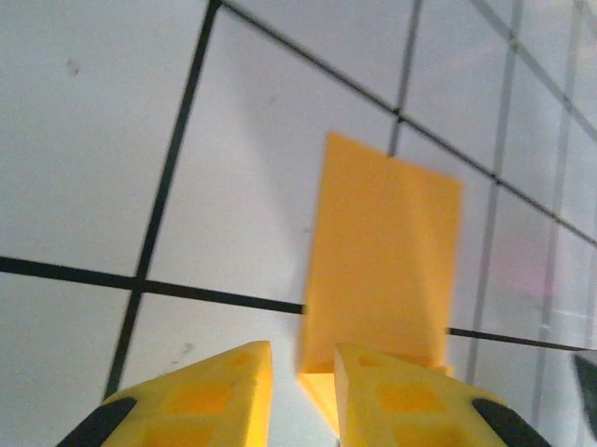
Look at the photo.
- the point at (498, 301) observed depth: 24.0 centimetres
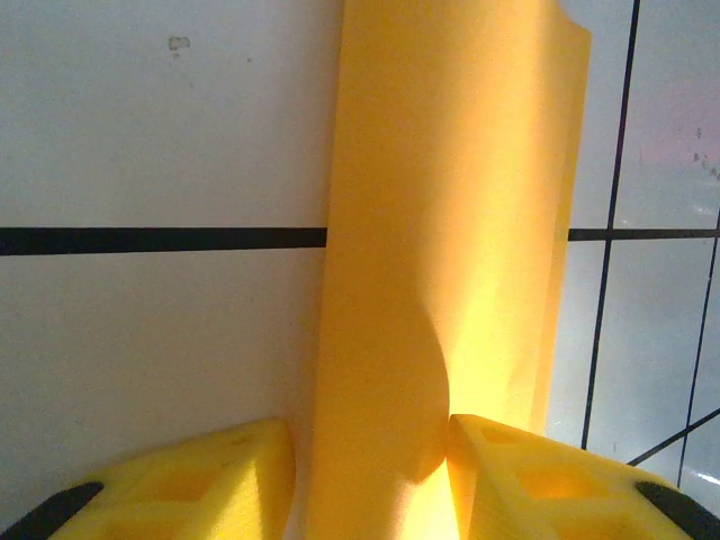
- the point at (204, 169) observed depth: 7.5 centimetres
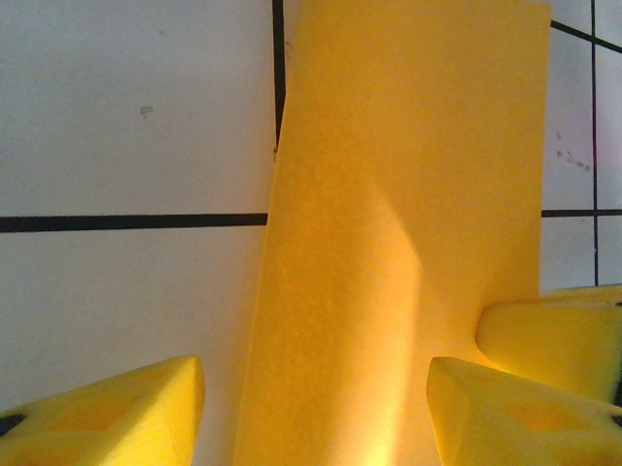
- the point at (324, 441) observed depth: 13.0 centimetres
